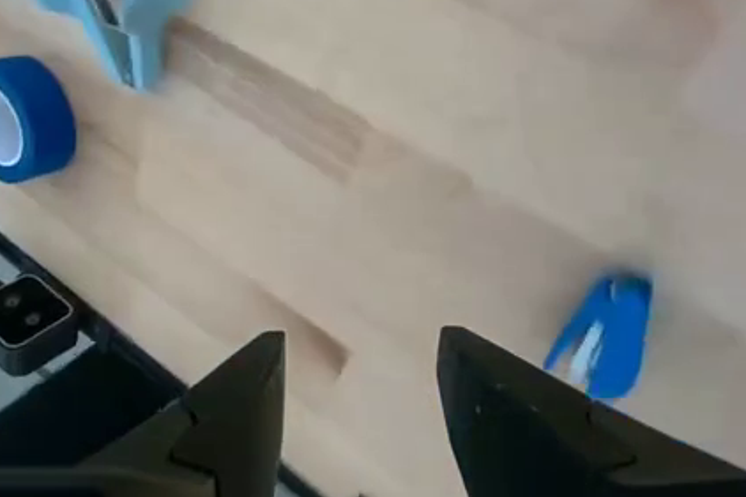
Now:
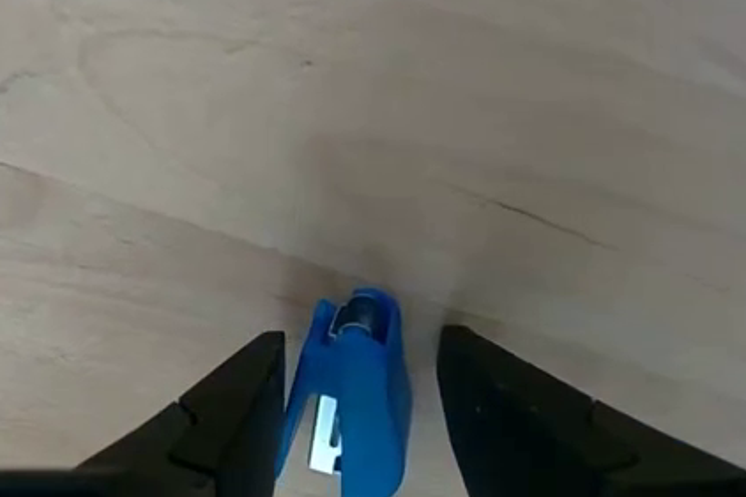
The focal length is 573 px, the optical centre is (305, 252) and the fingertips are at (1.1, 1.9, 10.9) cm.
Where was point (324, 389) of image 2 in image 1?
[596, 321]
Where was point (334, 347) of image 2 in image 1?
[612, 303]
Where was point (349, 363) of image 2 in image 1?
[618, 311]
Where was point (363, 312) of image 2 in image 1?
[634, 286]
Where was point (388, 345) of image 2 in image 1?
[649, 301]
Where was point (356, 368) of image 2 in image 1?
[622, 315]
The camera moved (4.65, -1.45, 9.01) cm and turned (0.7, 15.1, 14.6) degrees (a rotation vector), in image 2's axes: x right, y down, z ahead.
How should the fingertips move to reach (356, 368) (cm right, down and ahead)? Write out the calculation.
Match in image 1: (622, 315)
Lens distortion: small
Corrected for the turn = (622, 315) rotated by (-0.7, -15.1, -14.6) degrees = (453, 260)
Shift in y = 260 - 368 = -108 px
Pixels from centre = 260 - 252 = 8 px
Depth = (focal length * move down - pixels from centre * move ahead) / shift = (573 * (-1.45) - 8 * 9.01) / (-108) = (-830.85 - 72.08) / (-108) = -902.93 / (-108) = 8.4 cm
Right of the camera = (x - centre x) * depth / focal length = (356 - 305) * 8.4 / 573 = 0.7 cm
Down from the camera = (y - centre y) * depth / focal length = (368 - 252) * 8.4 / 573 = 1.7 cm
From the fingertips = (right, down, depth) - fingertips = (0.7, 1.7, 8.4) - (1.1, 1.9, 10.9) = (-0.4, -0.2, -2.5) cm
Would closing now pinch that exact spot? maybe
